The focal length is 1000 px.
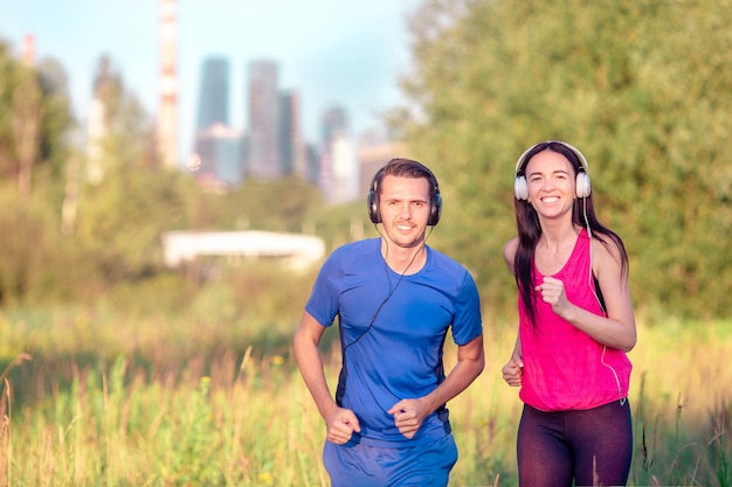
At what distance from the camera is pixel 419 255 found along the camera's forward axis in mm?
3303

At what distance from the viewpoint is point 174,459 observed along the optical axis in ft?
17.9

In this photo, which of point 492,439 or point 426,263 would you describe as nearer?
point 426,263

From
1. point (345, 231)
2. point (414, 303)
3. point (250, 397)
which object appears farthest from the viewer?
point (345, 231)

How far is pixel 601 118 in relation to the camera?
16031 millimetres

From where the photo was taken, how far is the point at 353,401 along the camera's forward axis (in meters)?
3.23

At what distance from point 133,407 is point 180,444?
145 centimetres

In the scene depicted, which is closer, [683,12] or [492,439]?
[492,439]

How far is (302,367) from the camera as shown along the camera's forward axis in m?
3.33

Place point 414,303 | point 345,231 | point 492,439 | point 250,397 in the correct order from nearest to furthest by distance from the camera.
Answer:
point 414,303, point 492,439, point 250,397, point 345,231

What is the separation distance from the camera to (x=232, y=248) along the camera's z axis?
62188 mm

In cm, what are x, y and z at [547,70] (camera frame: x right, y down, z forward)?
(309, -294, 1698)

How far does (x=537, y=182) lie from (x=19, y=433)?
15.2ft

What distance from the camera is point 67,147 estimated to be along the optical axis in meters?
52.5

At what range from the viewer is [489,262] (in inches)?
687

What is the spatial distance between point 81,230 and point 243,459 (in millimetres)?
31133

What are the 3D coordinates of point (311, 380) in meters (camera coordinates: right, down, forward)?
(-0.18, 0.45, 3.31)

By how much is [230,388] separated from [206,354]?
19.2ft

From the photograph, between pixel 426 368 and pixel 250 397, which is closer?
pixel 426 368

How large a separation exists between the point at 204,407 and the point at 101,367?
443 centimetres

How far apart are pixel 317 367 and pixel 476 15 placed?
25773mm

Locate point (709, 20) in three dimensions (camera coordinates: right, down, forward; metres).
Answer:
(5.10, -3.32, 14.83)

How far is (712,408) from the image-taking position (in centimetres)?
760
